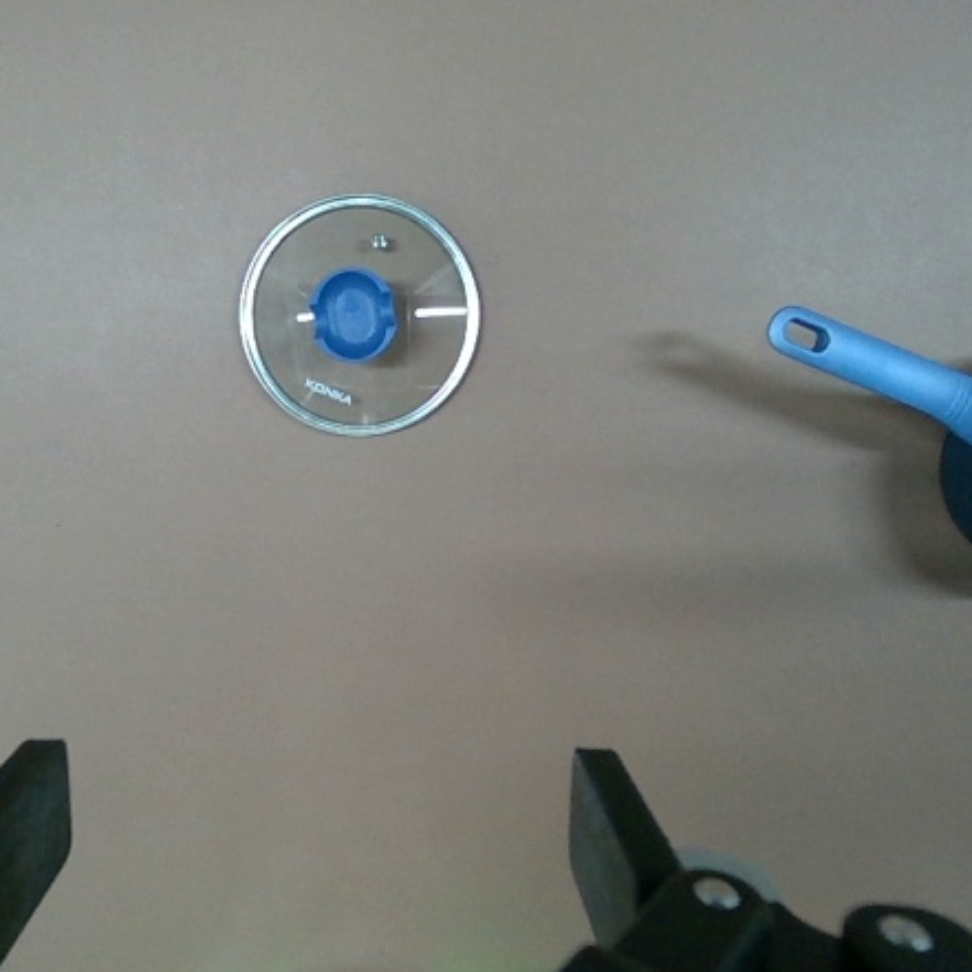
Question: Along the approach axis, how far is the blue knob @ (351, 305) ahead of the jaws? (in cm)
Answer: 41

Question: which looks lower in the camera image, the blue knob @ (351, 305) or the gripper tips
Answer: the gripper tips

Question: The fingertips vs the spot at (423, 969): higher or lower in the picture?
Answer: higher

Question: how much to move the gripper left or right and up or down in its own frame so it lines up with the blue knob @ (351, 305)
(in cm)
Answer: left: 1, up: 14

